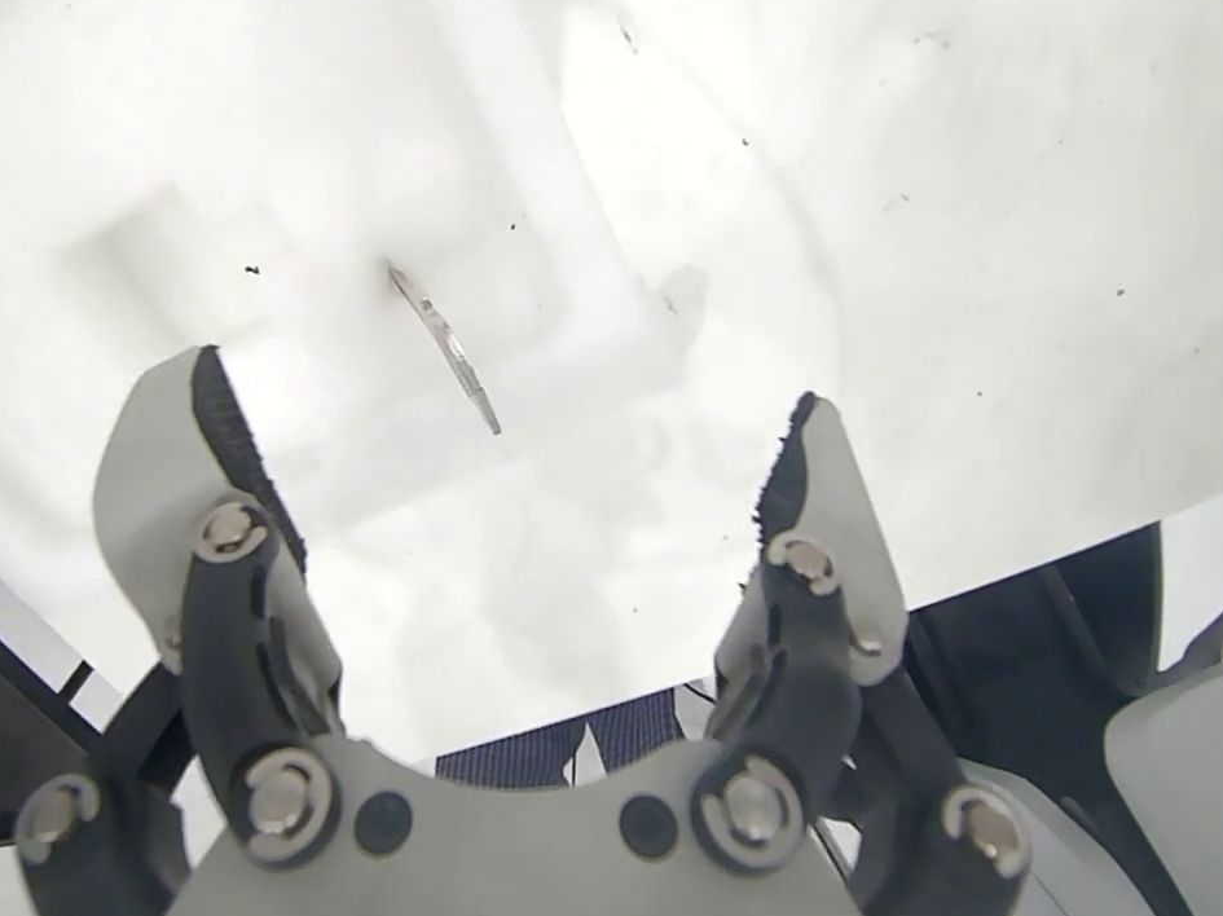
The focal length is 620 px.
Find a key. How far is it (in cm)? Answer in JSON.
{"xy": [443, 334], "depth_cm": 17.9}
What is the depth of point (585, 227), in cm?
17.6
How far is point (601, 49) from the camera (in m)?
0.157
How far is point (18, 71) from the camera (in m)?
0.142
